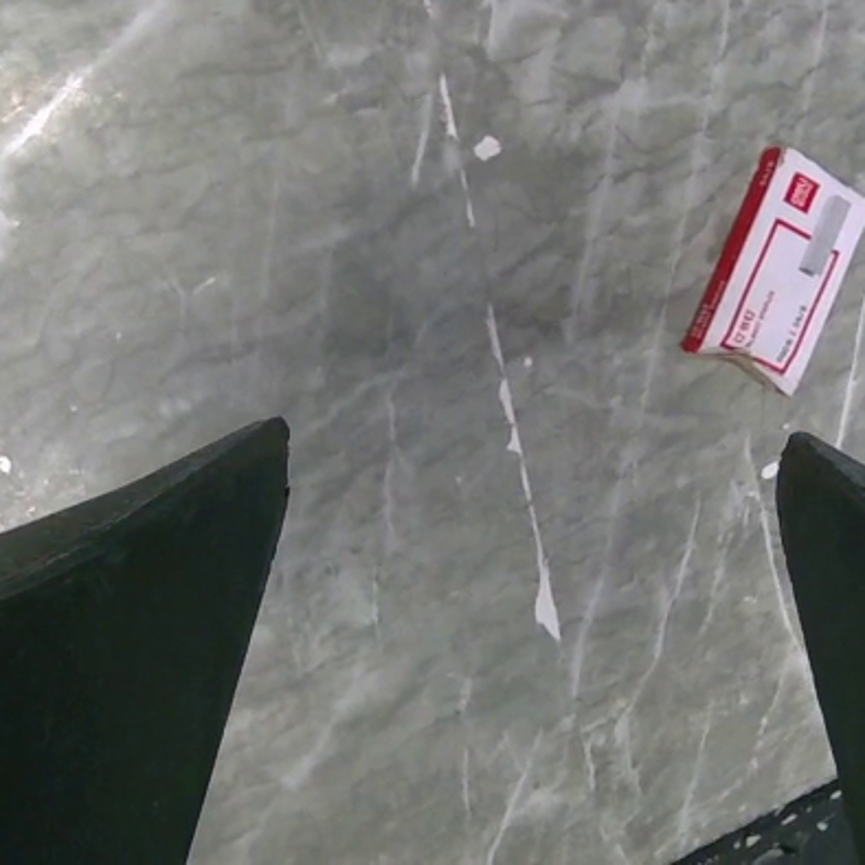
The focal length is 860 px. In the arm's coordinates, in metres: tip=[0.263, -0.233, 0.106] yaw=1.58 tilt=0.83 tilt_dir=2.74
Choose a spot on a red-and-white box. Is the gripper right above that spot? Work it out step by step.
Red-and-white box: pixel (789, 251)
Going straight down, the gripper lands at: (405, 362)
Error right in the picture ≈ 0.115 m
Error up in the picture ≈ 0.030 m
Picture right, in the arm's axes = (cos(yaw), sin(yaw)) = (cos(1.58), sin(1.58)) = (-0.009, 1.000)
Picture up, in the arm's axes = (-sin(yaw), cos(yaw)) = (-1.000, -0.009)
Move = error right × picture right + error up × picture up = 0.115 × (-0.009, 1.000) + 0.030 × (-1.000, -0.009) = (-0.031, 0.115) m
New position = tip + move = (0.263, -0.233) + (-0.031, 0.115) = (0.232, -0.118) m
Distance to move = √((-0.031)² + 0.115²) = 0.119 m
Lined up (within 0.02 m)? 0.119 ≥ 0.02, so no
